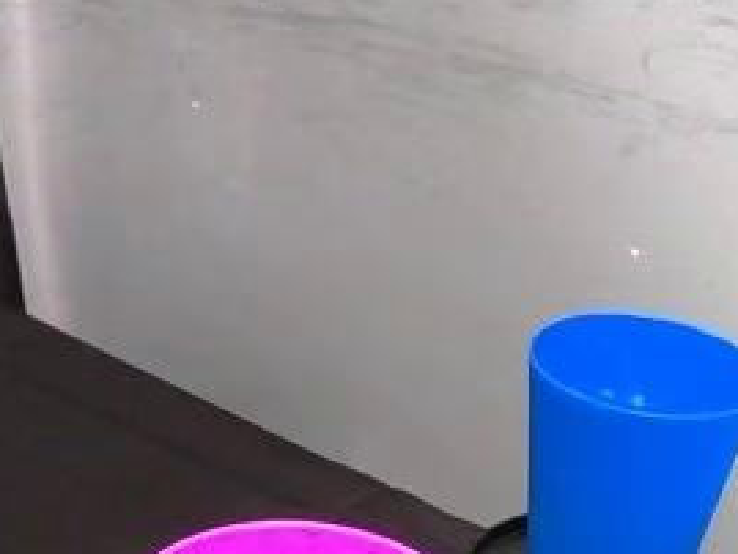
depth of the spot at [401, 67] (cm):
82.1
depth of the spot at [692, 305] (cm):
75.3
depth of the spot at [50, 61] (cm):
104.0
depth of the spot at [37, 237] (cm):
113.4
